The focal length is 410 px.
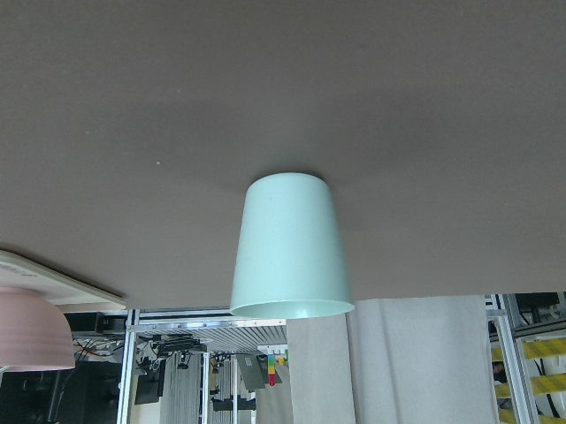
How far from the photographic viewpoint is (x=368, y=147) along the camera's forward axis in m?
0.239

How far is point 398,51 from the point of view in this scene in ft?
0.551

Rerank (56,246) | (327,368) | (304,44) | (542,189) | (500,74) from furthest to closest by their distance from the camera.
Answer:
(327,368), (56,246), (542,189), (500,74), (304,44)

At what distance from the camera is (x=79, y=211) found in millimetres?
308

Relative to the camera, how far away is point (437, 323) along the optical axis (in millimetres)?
1236

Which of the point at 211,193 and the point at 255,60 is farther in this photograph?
the point at 211,193

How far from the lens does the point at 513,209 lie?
0.340 m

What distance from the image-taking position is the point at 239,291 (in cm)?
23.2

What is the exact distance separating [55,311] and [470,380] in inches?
43.90

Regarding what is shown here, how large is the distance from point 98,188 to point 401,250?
305 millimetres

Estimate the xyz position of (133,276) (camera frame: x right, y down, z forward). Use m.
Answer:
(-0.183, 0.076, 0.501)

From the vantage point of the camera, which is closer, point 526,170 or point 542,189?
point 526,170

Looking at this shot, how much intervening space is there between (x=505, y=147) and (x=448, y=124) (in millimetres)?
52

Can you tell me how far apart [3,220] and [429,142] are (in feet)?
1.030

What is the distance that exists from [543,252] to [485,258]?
0.062m

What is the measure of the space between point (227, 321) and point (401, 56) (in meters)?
1.225

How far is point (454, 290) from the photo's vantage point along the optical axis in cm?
67.1

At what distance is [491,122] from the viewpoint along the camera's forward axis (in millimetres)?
218

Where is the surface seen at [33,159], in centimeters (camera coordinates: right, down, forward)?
(-14.3, -3.2, 23.5)

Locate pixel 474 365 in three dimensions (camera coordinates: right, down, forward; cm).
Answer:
(55.5, 43.9, 119.2)

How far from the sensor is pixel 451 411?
117.8 cm

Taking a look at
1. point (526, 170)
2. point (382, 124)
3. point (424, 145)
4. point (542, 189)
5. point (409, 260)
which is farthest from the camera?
point (409, 260)

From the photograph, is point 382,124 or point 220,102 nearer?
point 220,102
